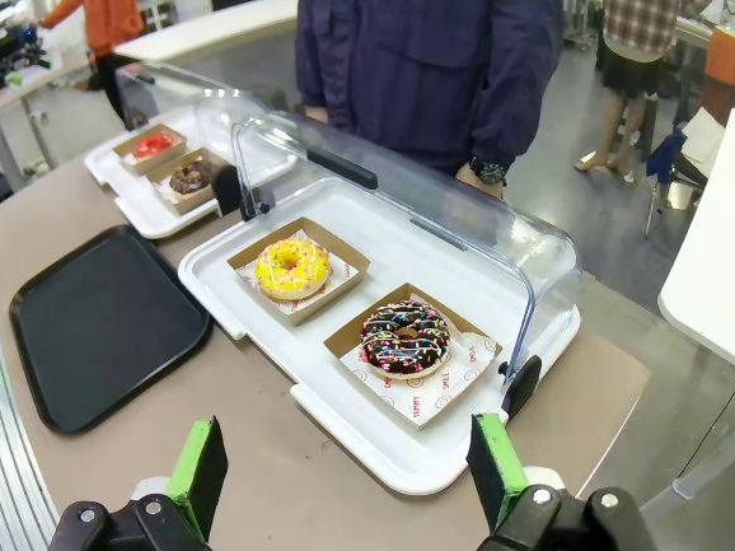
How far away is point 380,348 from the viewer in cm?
46.7

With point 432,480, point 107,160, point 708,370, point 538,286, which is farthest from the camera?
point 708,370

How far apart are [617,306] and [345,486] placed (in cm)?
166.8

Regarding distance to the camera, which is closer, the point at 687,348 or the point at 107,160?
the point at 107,160

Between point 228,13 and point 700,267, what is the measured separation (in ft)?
8.063

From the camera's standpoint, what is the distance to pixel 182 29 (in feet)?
6.403

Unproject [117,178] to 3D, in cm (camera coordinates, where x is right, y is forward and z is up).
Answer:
(-51.5, 83.7, 20.0)

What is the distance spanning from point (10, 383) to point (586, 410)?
0.727 m

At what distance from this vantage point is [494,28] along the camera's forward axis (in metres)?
0.617

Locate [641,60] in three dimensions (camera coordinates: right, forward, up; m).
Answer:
(1.343, 1.803, 1.066)

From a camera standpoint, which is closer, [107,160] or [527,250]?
[527,250]

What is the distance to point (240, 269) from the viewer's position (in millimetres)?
599

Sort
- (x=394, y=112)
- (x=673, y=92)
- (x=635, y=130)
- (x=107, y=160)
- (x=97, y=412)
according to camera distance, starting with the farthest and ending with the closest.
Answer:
(x=673, y=92) > (x=635, y=130) > (x=107, y=160) > (x=394, y=112) > (x=97, y=412)

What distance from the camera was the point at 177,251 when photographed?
0.658m

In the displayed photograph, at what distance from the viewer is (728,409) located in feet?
4.130

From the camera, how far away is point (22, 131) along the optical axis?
132.86 inches

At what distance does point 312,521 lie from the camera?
1.225ft

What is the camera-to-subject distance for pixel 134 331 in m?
0.544

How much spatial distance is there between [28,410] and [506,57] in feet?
2.734

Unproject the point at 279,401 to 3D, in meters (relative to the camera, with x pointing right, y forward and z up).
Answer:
(-0.094, 0.469, -0.133)

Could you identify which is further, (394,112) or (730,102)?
(730,102)

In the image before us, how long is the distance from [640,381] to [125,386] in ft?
1.971

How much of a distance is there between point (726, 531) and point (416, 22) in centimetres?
162.9
